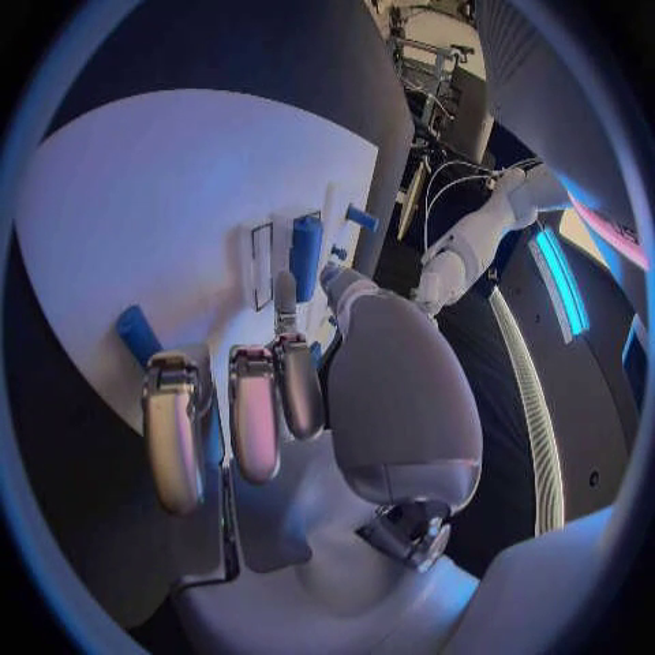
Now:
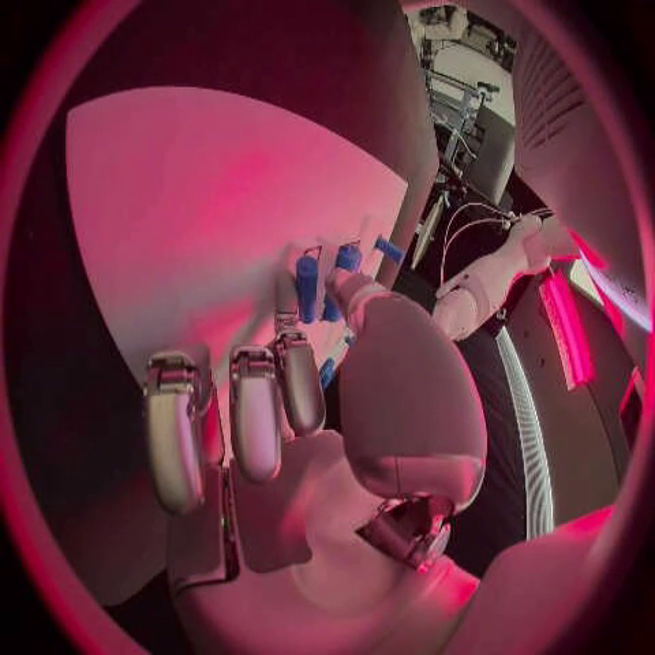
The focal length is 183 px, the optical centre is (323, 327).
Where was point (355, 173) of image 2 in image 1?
[309, 140]
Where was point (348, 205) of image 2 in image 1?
[305, 175]
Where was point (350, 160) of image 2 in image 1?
[299, 126]
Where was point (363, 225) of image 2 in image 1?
[328, 194]
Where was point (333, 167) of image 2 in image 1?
[279, 136]
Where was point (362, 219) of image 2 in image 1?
[326, 189]
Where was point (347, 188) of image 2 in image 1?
[300, 158]
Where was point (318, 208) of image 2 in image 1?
[267, 183]
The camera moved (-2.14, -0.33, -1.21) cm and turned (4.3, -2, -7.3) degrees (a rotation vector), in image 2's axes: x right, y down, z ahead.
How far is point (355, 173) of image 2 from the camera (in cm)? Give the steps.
Match in image 1: (309, 140)
Lens distortion: too large to triangulate
Depth ≈ 14.2 cm
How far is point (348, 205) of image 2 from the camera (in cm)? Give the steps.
Match in image 1: (305, 175)
Lens distortion: too large to triangulate
Depth ≈ 15.8 cm
